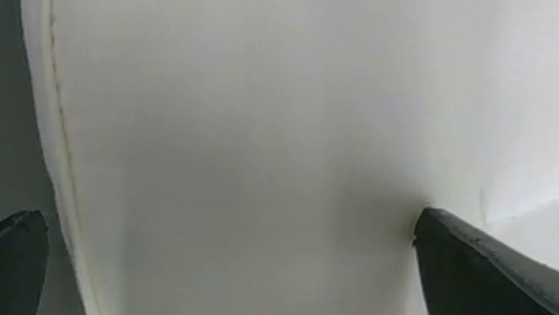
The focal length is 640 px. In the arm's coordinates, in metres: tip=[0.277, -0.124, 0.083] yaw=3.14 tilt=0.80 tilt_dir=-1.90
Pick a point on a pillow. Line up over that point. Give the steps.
Pillow: at (276, 69)
Where the gripper would land: (229, 226)
Offset right in the image ≈ 0.011 m
Offset up in the image ≈ 0.036 m
Image right, in the arm's axes = (cos(yaw), sin(yaw)) = (cos(3.14), sin(3.14)) = (-1.000, 0.002)
Image up, in the arm's axes = (-sin(yaw), cos(yaw)) = (-0.002, -1.000)
Move = offset right × image right + offset up × image up = 0.011 × (-1.000, 0.002) + 0.036 × (-0.002, -1.000) = (-0.011, -0.036) m
Target = tip + move = (0.277, -0.124) + (-0.011, -0.036) = (0.266, -0.160) m
Distance to move = √((-0.011)² + (-0.036)²) = 0.038 m
Lined up before moving (within 0.02 m)? 0.038 ≥ 0.02, so no
